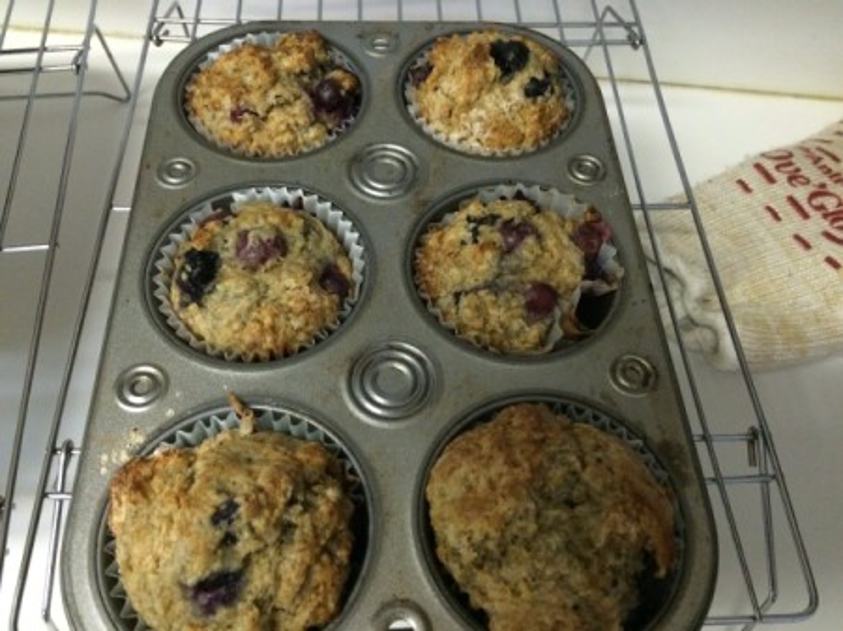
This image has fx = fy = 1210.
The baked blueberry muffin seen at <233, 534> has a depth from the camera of 33.2cm.
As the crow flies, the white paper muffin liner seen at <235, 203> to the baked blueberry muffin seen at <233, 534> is 12.4cm.
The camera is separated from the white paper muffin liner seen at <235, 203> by 40.7cm.
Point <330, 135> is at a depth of 42.7cm.
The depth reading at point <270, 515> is 33.4cm.
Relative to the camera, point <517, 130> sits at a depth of 42.3cm.
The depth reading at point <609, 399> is 36.3cm.
